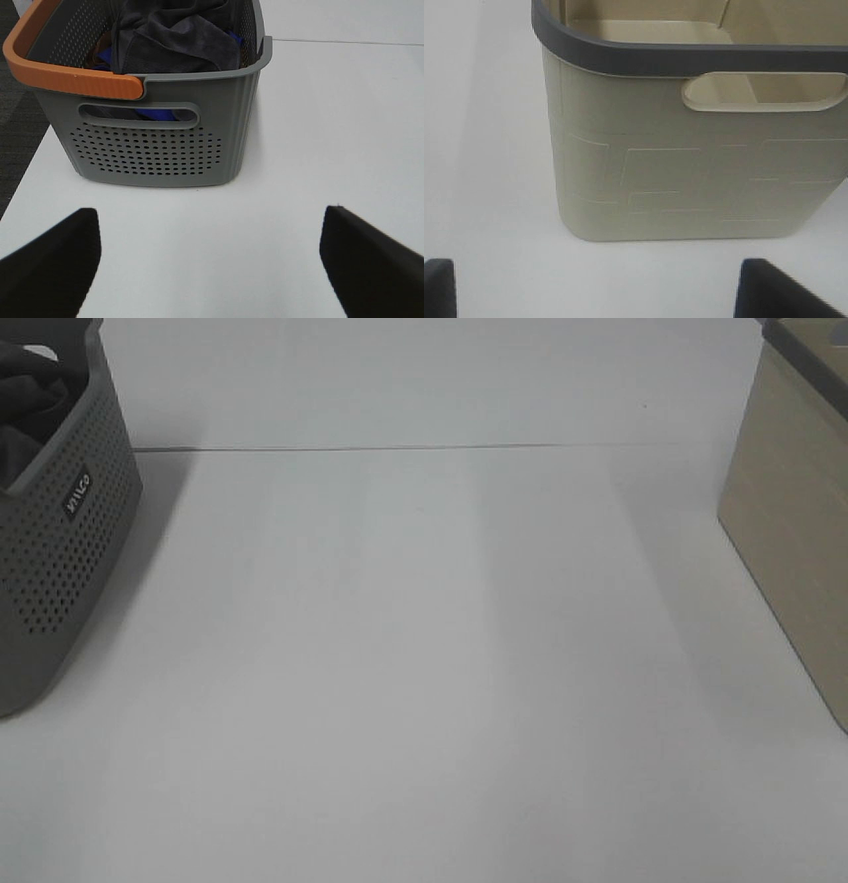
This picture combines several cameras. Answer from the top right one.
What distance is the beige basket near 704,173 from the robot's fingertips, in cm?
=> Estimated at 20.8 cm.
